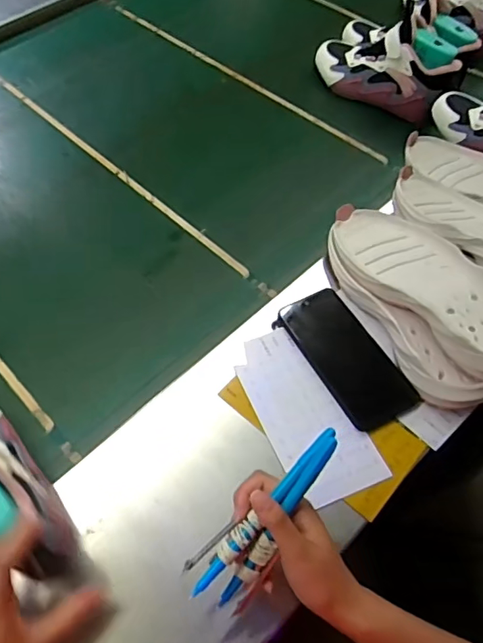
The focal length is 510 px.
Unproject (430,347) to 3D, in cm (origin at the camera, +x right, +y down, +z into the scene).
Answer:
(19.6, 2.6, 56.0)

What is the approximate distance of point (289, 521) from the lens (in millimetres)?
396

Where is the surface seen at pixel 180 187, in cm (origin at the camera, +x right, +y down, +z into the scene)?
(-9.3, -20.0, 75.1)

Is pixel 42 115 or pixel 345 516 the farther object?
pixel 42 115

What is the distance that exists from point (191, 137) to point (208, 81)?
0.147 meters

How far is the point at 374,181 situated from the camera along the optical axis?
0.782 metres

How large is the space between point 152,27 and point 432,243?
2.317 ft

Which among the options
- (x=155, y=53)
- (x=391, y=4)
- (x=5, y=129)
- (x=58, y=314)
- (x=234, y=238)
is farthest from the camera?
(x=391, y=4)

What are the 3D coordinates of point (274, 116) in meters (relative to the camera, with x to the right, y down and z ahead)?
(0.050, -0.336, 0.838)

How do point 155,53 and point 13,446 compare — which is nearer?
point 13,446

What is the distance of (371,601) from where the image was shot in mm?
406

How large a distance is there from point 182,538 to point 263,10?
92.8 centimetres

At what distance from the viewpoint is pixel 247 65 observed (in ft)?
2.896

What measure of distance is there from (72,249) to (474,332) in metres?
0.498

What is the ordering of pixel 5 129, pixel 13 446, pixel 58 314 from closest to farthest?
pixel 13 446, pixel 58 314, pixel 5 129

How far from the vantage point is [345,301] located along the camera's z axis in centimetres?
61.8

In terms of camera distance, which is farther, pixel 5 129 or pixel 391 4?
pixel 391 4

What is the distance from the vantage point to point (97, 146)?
784 millimetres

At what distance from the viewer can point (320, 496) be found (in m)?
0.499

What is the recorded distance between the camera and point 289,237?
0.725m

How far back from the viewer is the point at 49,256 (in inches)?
26.64

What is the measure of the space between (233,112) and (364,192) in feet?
0.846

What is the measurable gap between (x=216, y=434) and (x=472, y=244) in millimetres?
347
